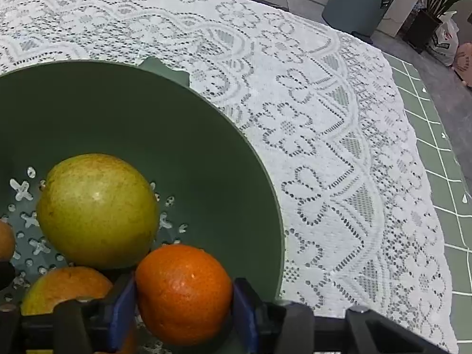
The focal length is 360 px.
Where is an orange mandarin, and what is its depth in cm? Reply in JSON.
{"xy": [183, 290], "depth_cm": 13.0}
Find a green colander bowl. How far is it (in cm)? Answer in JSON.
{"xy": [237, 147], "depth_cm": 18.7}
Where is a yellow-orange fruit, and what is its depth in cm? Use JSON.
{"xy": [65, 285], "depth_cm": 15.7}
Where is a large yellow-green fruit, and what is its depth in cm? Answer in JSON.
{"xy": [97, 209], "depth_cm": 17.3}
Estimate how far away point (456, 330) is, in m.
0.240
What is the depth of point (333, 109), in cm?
34.4
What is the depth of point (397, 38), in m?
1.463
